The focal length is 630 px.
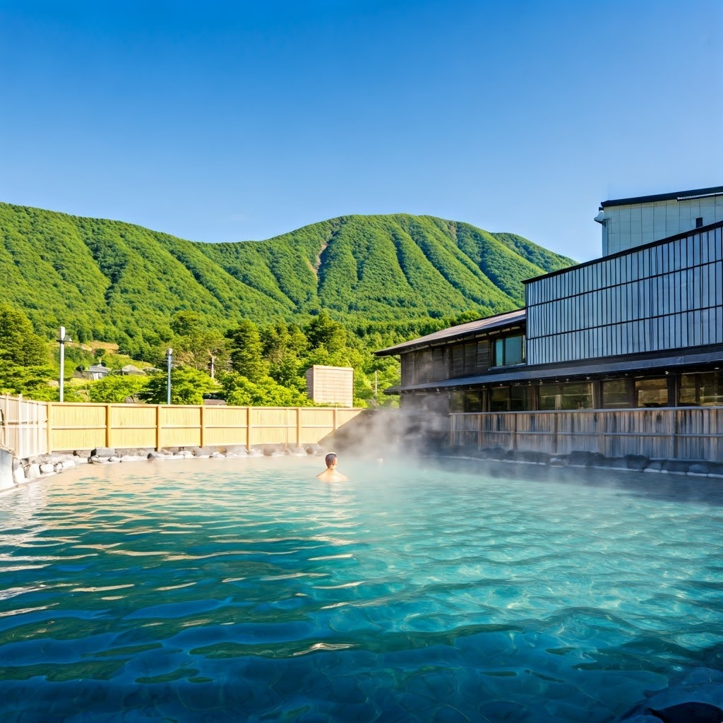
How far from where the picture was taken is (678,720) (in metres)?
2.94

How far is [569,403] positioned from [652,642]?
771 inches

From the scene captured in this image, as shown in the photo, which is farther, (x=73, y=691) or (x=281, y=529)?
(x=281, y=529)

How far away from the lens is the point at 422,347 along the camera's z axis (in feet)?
102

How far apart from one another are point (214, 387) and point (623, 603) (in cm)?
4080

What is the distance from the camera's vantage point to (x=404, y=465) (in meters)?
19.6

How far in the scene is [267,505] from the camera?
10828mm

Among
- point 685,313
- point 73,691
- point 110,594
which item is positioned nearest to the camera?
point 73,691

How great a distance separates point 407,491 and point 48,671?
974cm

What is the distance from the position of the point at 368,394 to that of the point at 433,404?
28.5 metres

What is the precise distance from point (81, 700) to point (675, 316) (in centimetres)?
1939

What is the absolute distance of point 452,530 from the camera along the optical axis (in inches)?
335

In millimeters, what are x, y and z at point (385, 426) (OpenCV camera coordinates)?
(1046, 2805, 27203)

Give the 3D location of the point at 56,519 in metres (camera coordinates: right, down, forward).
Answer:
(-4.38, 2.26, 9.08)

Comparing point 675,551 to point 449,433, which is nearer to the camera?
point 675,551

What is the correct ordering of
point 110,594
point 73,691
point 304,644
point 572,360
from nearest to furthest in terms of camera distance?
point 73,691 → point 304,644 → point 110,594 → point 572,360

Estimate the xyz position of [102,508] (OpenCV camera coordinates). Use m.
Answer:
(-4.21, 2.39, 10.31)

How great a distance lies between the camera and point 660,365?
17469mm

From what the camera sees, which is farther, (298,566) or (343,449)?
(343,449)

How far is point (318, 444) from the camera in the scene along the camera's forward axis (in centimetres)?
2517

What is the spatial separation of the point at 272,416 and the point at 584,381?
11353 mm

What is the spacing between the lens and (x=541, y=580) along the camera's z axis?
232 inches

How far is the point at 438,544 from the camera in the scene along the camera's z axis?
24.8ft
